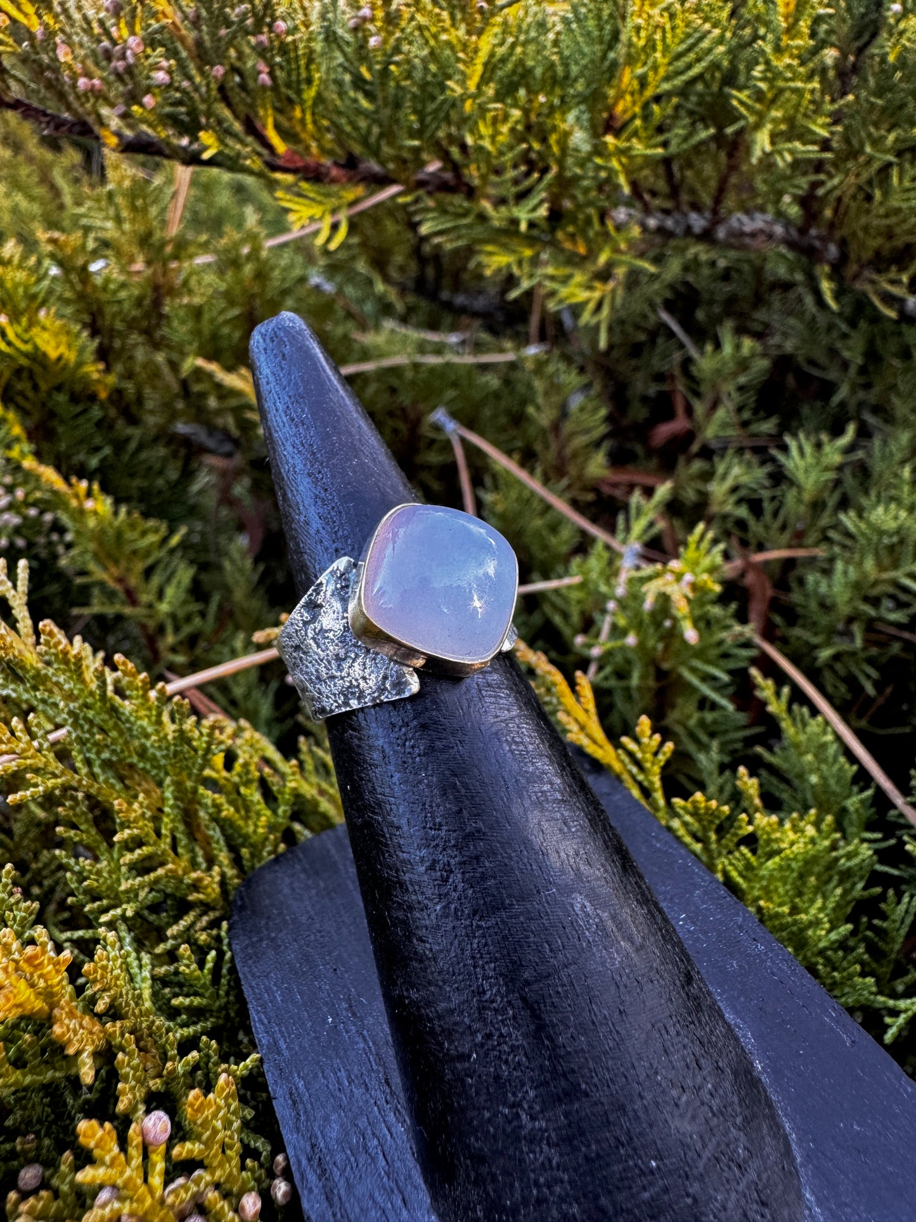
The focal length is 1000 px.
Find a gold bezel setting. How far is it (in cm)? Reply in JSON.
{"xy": [482, 577], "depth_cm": 8.4}
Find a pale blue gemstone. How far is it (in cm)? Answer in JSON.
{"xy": [441, 583], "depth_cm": 8.2}
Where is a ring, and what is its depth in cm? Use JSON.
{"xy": [402, 610], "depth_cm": 8.1}
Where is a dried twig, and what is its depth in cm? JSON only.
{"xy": [525, 478], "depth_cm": 14.5}
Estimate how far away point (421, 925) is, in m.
0.079
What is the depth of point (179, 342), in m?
0.141
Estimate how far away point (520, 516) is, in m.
0.148
